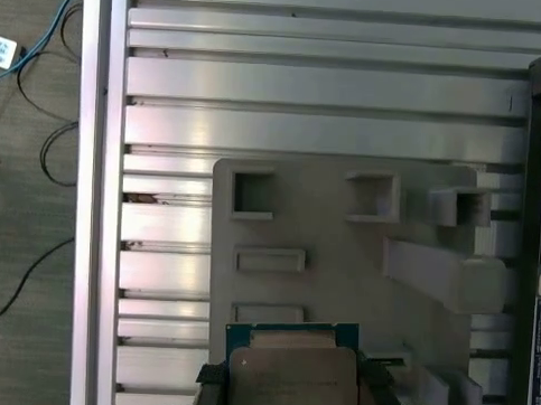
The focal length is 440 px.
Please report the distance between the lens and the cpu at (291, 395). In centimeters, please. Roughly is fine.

14

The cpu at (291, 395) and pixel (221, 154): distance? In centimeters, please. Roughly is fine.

25

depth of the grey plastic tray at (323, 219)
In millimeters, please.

361

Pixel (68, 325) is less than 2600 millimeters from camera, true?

yes

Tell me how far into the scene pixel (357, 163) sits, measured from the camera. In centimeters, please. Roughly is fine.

36

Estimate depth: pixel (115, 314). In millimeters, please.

363

